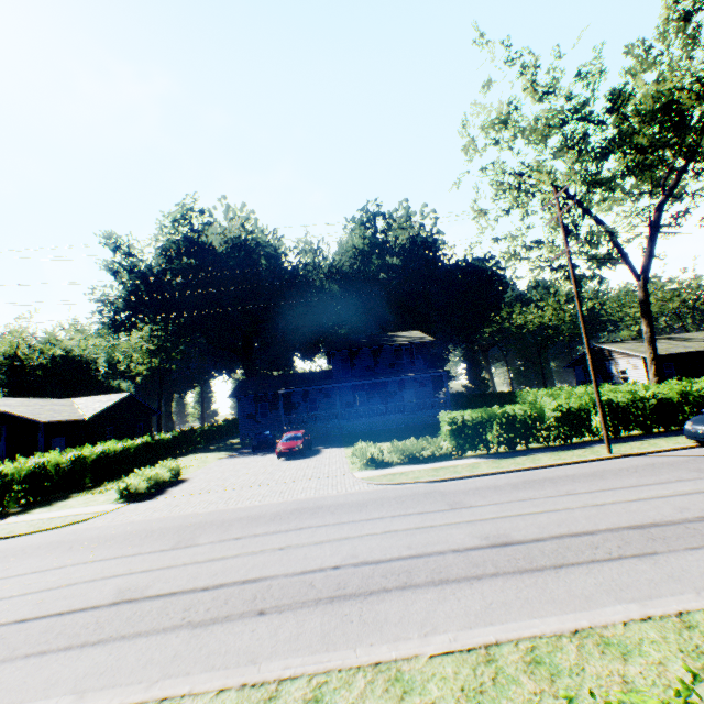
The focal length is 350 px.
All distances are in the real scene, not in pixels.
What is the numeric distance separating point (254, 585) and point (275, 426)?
2925cm

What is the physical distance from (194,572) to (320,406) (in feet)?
92.4

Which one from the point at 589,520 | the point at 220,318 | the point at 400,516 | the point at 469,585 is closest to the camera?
the point at 469,585

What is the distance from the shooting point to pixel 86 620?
21.4 ft

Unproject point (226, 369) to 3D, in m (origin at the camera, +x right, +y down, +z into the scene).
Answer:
(-22.72, 3.08, 63.50)

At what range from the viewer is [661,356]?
115 feet

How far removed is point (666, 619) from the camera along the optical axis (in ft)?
15.4

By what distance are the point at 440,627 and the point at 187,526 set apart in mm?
9331

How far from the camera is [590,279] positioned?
22.2 meters

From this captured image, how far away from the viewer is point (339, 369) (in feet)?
121

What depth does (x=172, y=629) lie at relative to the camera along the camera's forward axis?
19.5 ft

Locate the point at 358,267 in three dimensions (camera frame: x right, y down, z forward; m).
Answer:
(1.03, -14.29, 59.78)

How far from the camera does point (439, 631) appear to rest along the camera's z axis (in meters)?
5.16

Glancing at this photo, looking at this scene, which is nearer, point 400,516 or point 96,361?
point 400,516

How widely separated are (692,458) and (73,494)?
2949 cm

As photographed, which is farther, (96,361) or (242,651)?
(96,361)

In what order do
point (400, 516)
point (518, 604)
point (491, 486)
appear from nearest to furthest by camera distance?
point (518, 604), point (400, 516), point (491, 486)

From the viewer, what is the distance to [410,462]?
17.0 m

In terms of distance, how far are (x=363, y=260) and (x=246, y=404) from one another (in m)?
34.4

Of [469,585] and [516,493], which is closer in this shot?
[469,585]

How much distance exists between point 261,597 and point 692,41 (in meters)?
25.1

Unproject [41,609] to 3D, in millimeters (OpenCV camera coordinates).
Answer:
(-6293, 5224, 7129)

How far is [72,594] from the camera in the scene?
25.1ft
